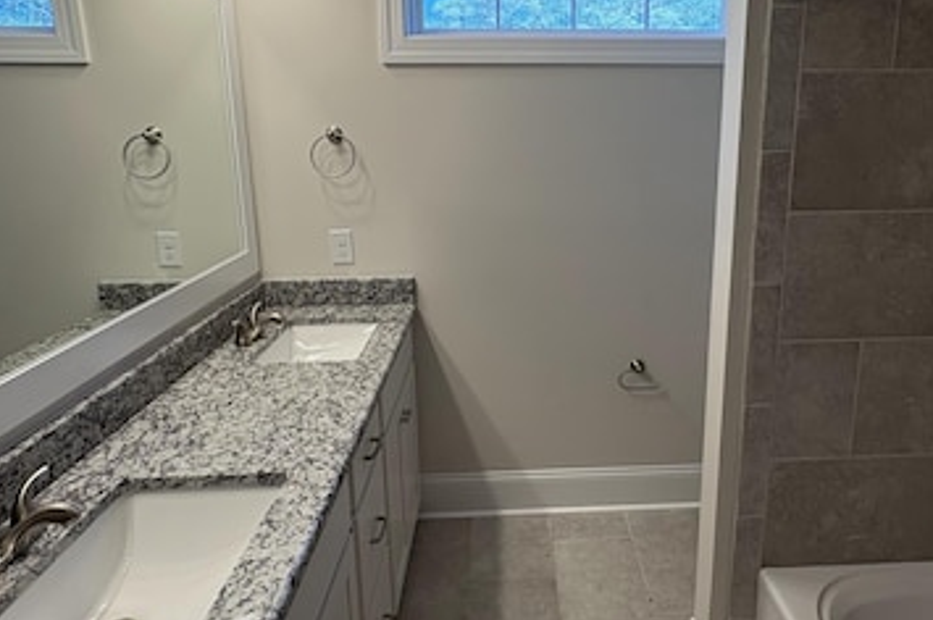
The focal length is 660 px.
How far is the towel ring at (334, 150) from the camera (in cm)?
239.1
